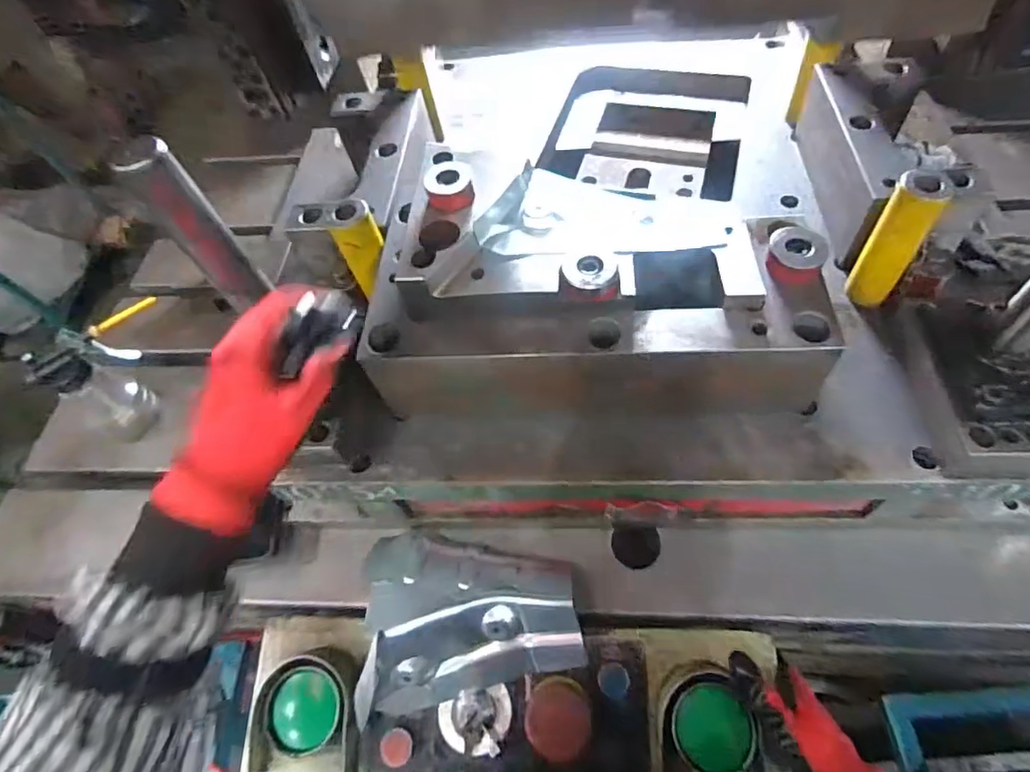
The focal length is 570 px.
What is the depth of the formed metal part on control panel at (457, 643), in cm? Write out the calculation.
Opposite edges: (364, 661), (587, 661)
True size ≈ 21.2 cm
Size in the image = 587 − 364 = 223 px
Distance from the camera = focal length × true size / size in the image = 570 × 21.2 / 223 = 54.2 cm
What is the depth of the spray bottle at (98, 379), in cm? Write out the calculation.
Opposite edges: (27, 340), (157, 421)
True size ≈ 18.0 cm
Size in the image = √((157 − 27)² + (421 − 340)²) = 153 px
Distance from the camera = focal length × true size / size in the image = 570 × 18.0 / 153 = 67.1 cm
